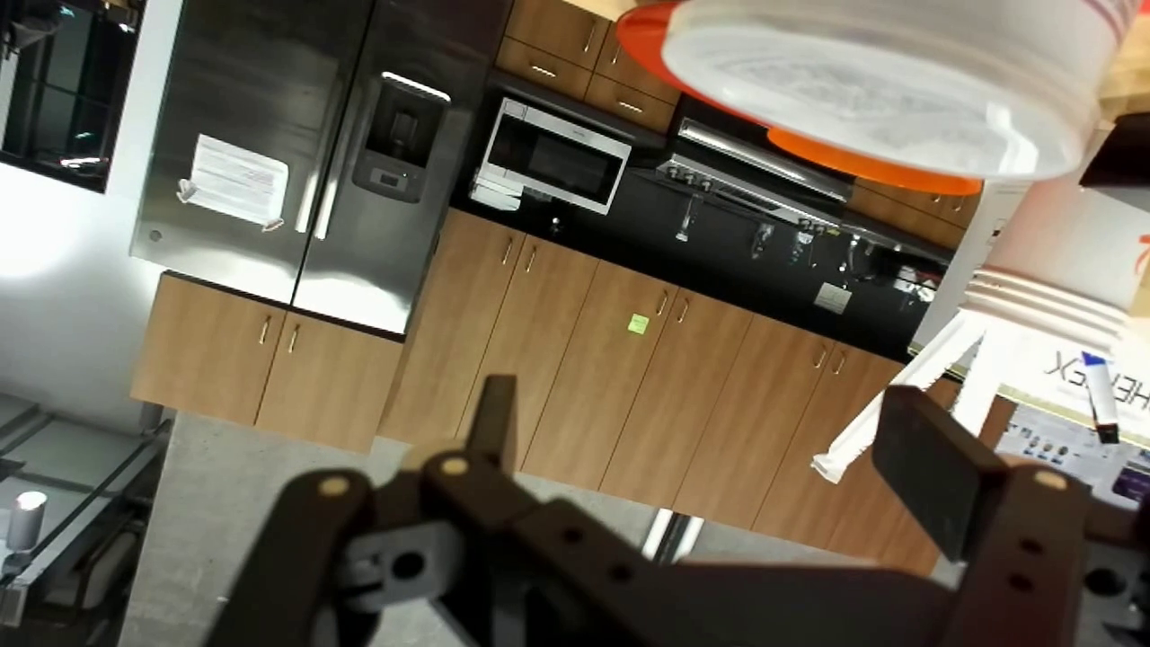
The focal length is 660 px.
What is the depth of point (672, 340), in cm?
332.2
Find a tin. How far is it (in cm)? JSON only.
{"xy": [881, 80], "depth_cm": 11.3}
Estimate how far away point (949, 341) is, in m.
0.414
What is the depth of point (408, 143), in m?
2.587
